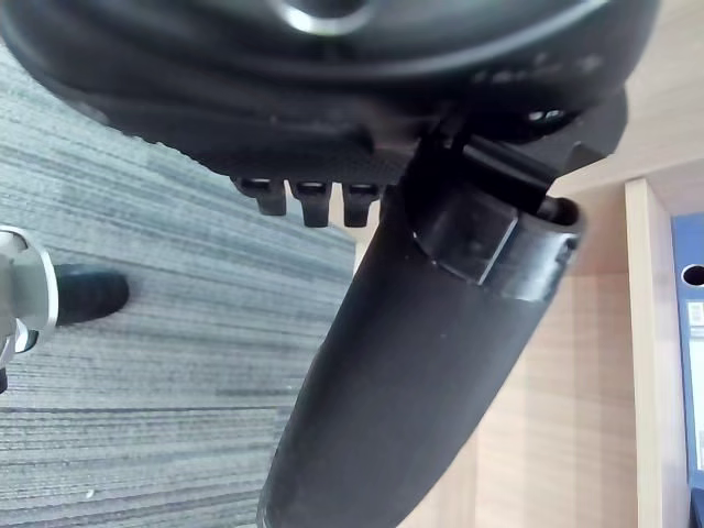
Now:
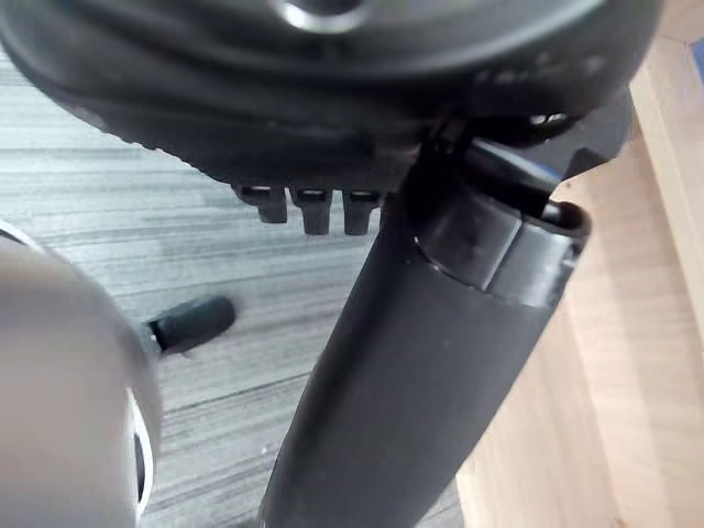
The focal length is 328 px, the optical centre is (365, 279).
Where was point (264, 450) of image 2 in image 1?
[89, 496]
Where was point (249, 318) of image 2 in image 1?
[141, 317]
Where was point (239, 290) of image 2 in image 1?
[142, 280]
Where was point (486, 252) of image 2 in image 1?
moved
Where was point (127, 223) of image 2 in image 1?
[31, 146]
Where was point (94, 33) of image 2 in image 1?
on the gripper
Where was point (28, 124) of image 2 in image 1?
out of view
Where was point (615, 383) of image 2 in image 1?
[503, 500]
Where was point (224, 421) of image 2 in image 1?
[47, 443]
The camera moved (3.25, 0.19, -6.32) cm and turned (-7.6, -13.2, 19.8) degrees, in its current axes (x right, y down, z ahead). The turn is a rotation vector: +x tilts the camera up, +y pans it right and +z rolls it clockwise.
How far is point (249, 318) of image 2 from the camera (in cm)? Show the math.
Match in image 1: (141, 317)
Lens distortion: small
Without the rotation = (141, 317) rotated by (7.6, 13.2, -19.8) degrees = (255, 325)
Parallax in y = 325 - 318 = 7 px, too small to triangulate
Estimated depth ≈ 56.9 cm
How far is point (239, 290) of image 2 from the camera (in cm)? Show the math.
Match in image 1: (142, 280)
Lens distortion: small
Without the rotation = (142, 280) rotated by (7.6, 13.2, -19.8) degrees = (243, 294)
Parallax in x = 243 - 239 = 4 px, too small to triangulate
Estimated depth ≈ 57.1 cm
